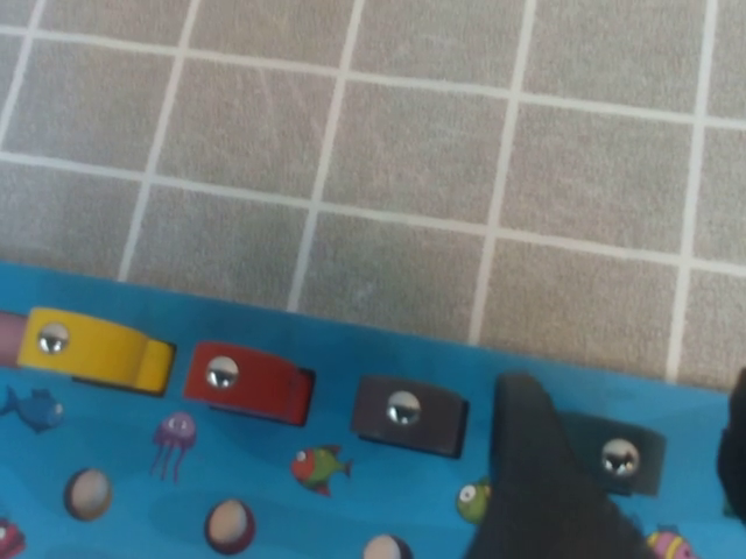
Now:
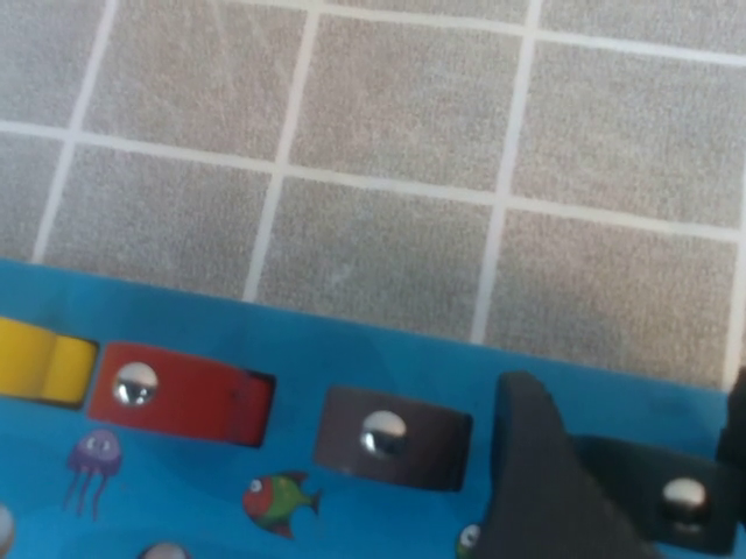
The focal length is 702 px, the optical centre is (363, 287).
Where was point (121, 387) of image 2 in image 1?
[212, 374]
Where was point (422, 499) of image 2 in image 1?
[430, 464]
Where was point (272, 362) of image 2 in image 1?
[312, 359]
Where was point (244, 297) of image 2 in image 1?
[288, 309]
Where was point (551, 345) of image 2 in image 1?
[531, 346]
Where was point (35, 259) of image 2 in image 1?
[120, 278]
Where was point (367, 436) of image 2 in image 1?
[391, 409]
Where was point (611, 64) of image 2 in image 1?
[580, 122]
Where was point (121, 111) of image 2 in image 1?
[187, 158]
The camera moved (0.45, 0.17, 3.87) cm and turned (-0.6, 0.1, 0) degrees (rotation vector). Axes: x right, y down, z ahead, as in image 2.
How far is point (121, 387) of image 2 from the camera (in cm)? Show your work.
Match in image 1: (212, 374)
Lens distortion: small
Corrected for the turn = (212, 374) rotated by (0.6, -0.1, 0) degrees = (211, 367)
Parallax in x = 211 - 121 = 90 px
Pixels from centre = 211 - 363 = -152 px
Depth = (focal length * move right - pixels from centre * move ahead) / parallax = (702 * 0.45 - (-152) * 3.87) / 90 = (315.9 - (-588.24)) / 90 = 904.14 / 90 = 10.0 cm
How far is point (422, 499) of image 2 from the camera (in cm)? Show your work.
Match in image 1: (430, 464)
Lens distortion: small
Corrected for the turn = (430, 464) rotated by (0.6, -0.1, 0) degrees = (429, 456)
Parallax in y = 456 - 499 = -43 px
Pixels from centre = 456 - 287 = 169 px
Depth = (focal length * move down - pixels from centre * move ahead) / parallax = (702 * 0.17 - 169 * 3.87) / (-43) = (119.34 - 654.03) / (-43) = -534.69 / (-43) = 12.4 cm
